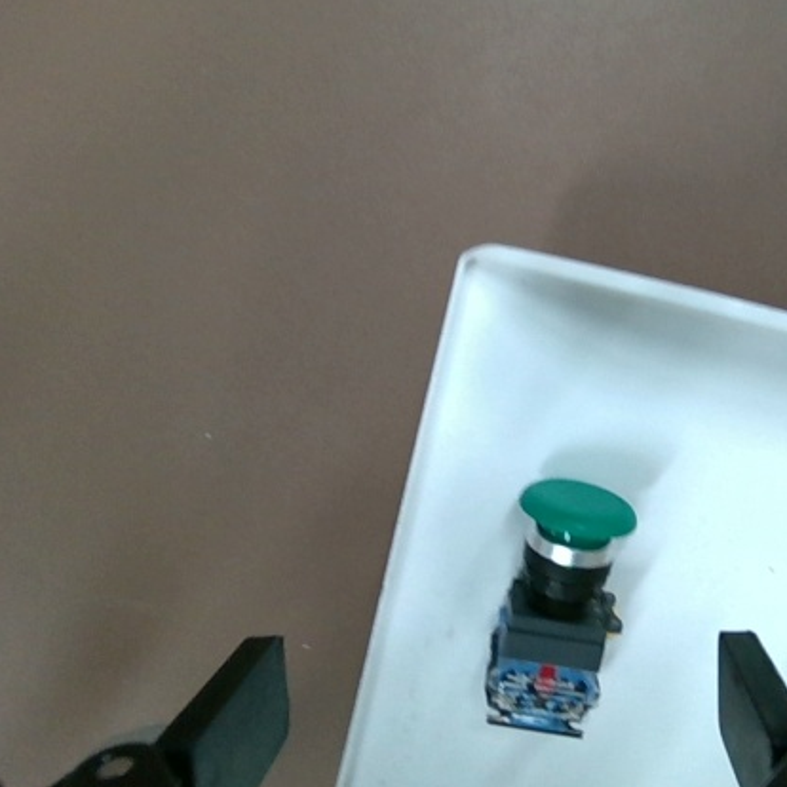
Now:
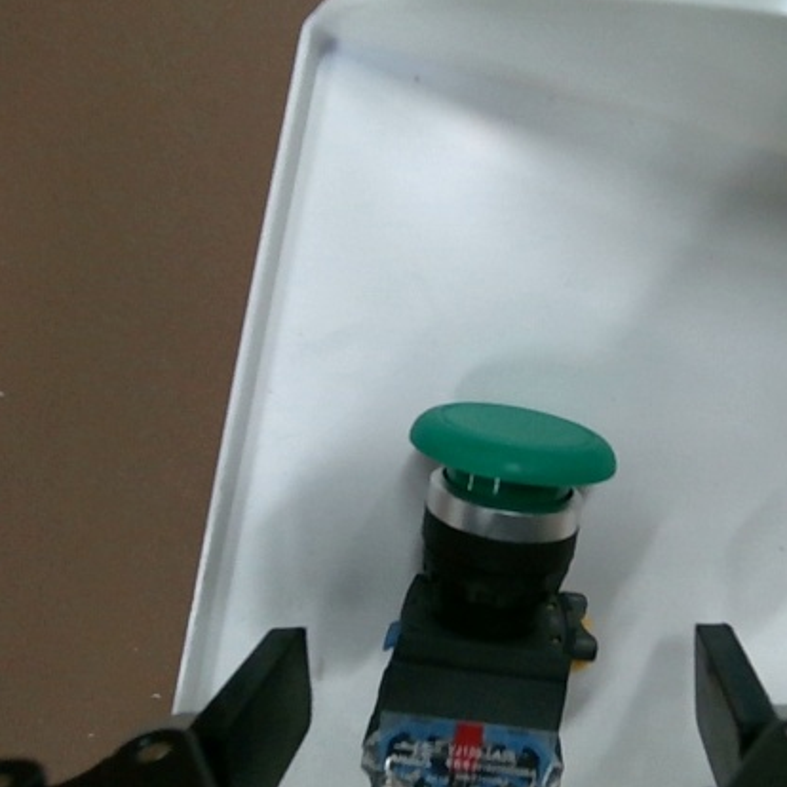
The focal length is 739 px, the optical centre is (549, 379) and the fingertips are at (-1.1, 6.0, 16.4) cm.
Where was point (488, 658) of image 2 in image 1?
[560, 629]
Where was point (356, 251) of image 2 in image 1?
[484, 384]
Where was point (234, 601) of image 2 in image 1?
[402, 592]
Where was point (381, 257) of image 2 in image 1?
[499, 387]
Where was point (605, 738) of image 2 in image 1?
[625, 674]
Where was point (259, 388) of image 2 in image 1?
[423, 467]
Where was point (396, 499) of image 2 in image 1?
[503, 530]
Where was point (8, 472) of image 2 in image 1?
[210, 488]
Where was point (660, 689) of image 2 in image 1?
[660, 646]
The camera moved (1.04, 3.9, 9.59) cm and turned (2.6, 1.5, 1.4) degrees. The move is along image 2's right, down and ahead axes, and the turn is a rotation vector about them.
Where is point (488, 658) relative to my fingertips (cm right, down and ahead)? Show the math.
Match in image 1: (560, 629)
Lens distortion: small
With the camera's turn undone = (560, 629) rotated by (-2.6, -1.5, -1.4) degrees = (547, 667)
Shift in x = 547 − 488 = 59 px
Pixels from centre = 547 − 549 = -2 px
Depth = (focal length × move right − pixels from centre × move ahead) ÷ shift = (739 × 1.04 − (-2) × 9.59) ÷ 59 = (768.56 − (-19.18)) ÷ 59 = 787.74 ÷ 59 = 13.4 cm
Right of the camera = (x − centre x) × depth ÷ focal length = (488 − 549) × 13.4 ÷ 739 = -1.1 cm
Down from the camera = (y − centre y) × depth ÷ focal length = (658 − 379) × 13.4 ÷ 739 = 5.1 cm
From the fingertips = (right, down, depth) − fingertips = (-1.1, 5.1, 13.4) − (-1.1, 6.0, 16.4) = (0.0, -0.9, -3.0) cm
If I closed now, would that point be between the fingertips? maybe
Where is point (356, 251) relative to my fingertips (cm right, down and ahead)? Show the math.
Match in image 1: (484, 384)
Lens distortion: small
With the camera's turn undone = (484, 384) rotated by (-2.6, -1.5, -1.4) degrees = (465, 419)
Shift in y = 419 − 251 = 168 px
Pixels from centre = 419 − 379 = 40 px
Depth = (focal length × move down − pixels from centre × move ahead) ÷ shift = (739 × 3.9 − 40 × 9.59) ÷ 168 = (2882.1 − 383.6) ÷ 168 = 2498.5 ÷ 168 = 14.9 cm
Right of the camera = (x − centre x) × depth ÷ focal length = (356 − 549) × 14.9 ÷ 739 = -3.9 cm
Down from the camera = (y − centre y) × depth ÷ focal length = (251 − 379) × 14.9 ÷ 739 = -2.6 cm
From the fingertips = (right, down, depth) − fingertips = (-3.9, -2.6, 14.9) − (-1.1, 6.0, 16.4) = (-2.8, -8.6, -1.5) cm
If I closed now, would that point be between the fingertips? no
